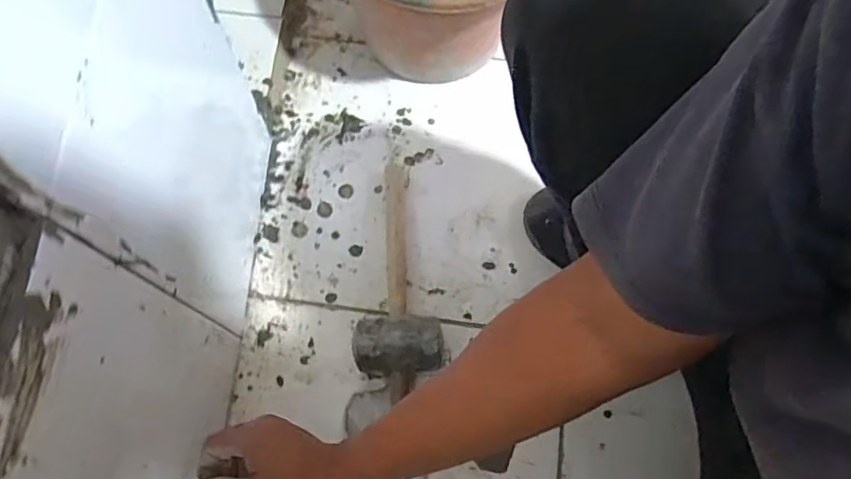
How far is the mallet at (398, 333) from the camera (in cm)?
61.1
